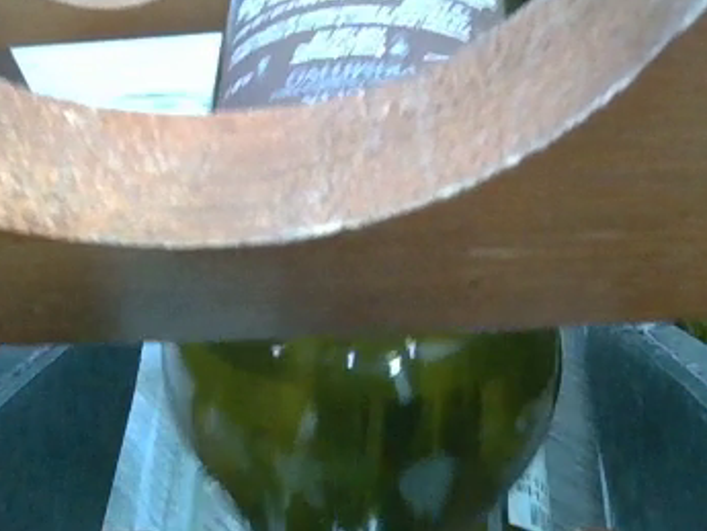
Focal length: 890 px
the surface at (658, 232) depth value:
0.067m
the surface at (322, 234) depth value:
0.069m
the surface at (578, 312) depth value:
0.077m
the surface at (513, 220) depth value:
0.067m
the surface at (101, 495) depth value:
0.136m
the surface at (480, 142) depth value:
0.065m
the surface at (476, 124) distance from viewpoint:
0.066m
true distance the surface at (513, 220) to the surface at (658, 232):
0.011m
